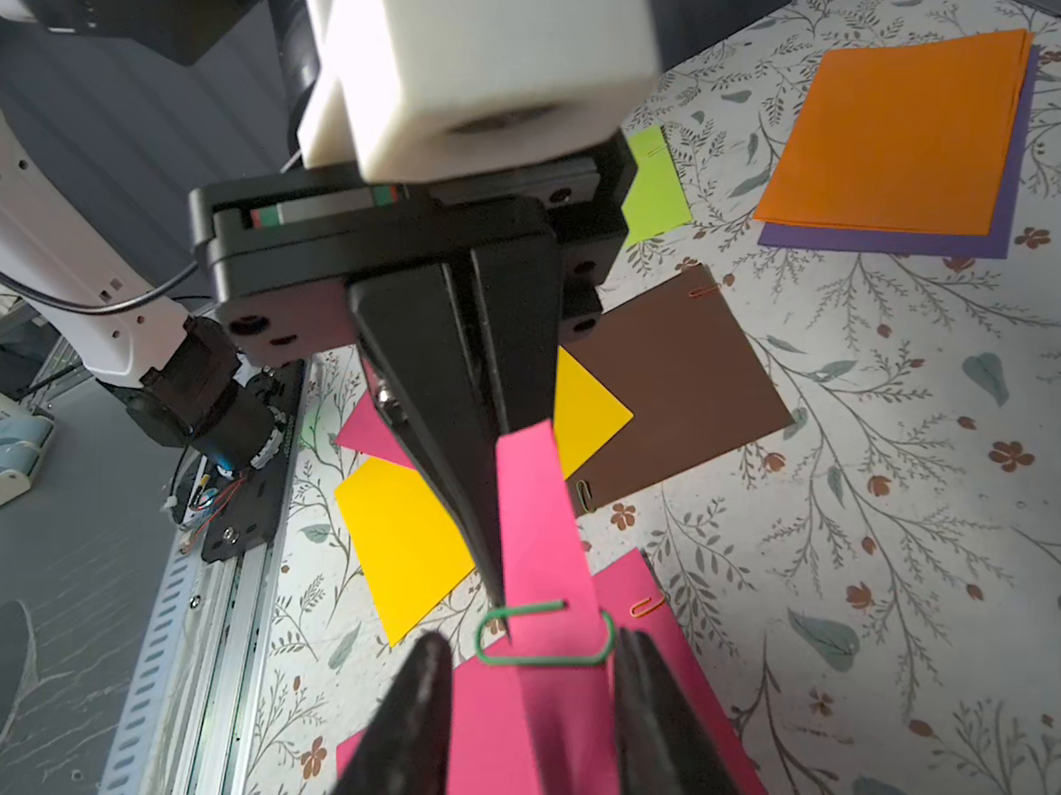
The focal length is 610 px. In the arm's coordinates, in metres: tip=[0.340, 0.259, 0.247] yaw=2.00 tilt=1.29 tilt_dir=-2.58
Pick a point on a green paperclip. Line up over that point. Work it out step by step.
Green paperclip: at (549, 607)
Spot straight below the gripper: (541, 667)
Offset right in the image: about 0.002 m
Offset up in the image: about 0.008 m
Image right, in the arm's axes = (cos(yaw), sin(yaw)) = (cos(2.00), sin(2.00)) = (-0.416, 0.909)
Image up, in the arm's axes = (-sin(yaw), cos(yaw)) = (-0.909, -0.416)
Move = offset right * image right + offset up * image up = 0.002 * (-0.416, 0.909) + 0.008 * (-0.909, -0.416) = (-0.008, -0.002) m
New position = tip + move = (0.340, 0.259) + (-0.008, -0.002) = (0.332, 0.257) m
Length of the move = sqrt((-0.008)^2 + (-0.002)^2) = 0.008 m
Lined up before moving (within 0.02 m)? 0.008 < 0.02, so yes
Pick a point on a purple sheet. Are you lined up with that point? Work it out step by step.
Purple sheet: at (989, 245)
Spot straight below the gripper: (541, 667)
Offset right in the image: about 0.202 m
Offset up in the image: about 0.268 m
Image right, in the arm's axes = (cos(yaw), sin(yaw)) = (cos(2.00), sin(2.00)) = (-0.416, 0.909)
Image up, in the arm's axes = (-sin(yaw), cos(yaw)) = (-0.909, -0.416)
Move = offset right * image right + offset up * image up = 0.202 * (-0.416, 0.909) + 0.268 * (-0.909, -0.416) = (-0.328, 0.072) m
New position = tip + move = (0.340, 0.259) + (-0.328, 0.072) = (0.012, 0.331) m
Length of the move = sqrt((-0.328)^2 + 0.072^2) = 0.336 m
Lined up (within 0.02 m)? 0.336 >= 0.02, so no
